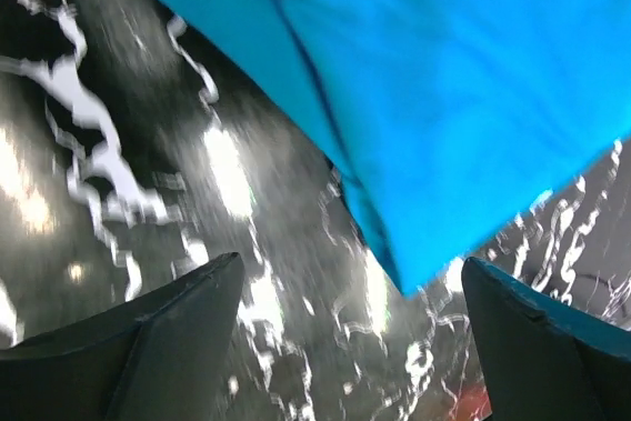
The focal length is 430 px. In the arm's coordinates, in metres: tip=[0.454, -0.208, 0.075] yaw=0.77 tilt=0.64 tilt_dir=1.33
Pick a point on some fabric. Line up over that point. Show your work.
Fabric: at (460, 70)
Where the gripper would land: (284, 194)
Error right in the image ≈ 0.060 m
Error up in the image ≈ 0.053 m
Image right, in the arm's axes = (cos(yaw), sin(yaw)) = (cos(0.77), sin(0.77)) = (0.718, 0.696)
Image up, in the arm's axes = (-sin(yaw), cos(yaw)) = (-0.696, 0.718)
Move = error right · image right + error up · image up = 0.060 · (0.718, 0.696) + 0.053 · (-0.696, 0.718) = (0.006, 0.080) m
Target = tip + move = (0.454, -0.208) + (0.006, 0.080) = (0.460, -0.128) m
Length of the move = √(0.006² + 0.080²) = 0.080 m
Already lined up (within 0.02 m)? 0.080 ≥ 0.02, so no
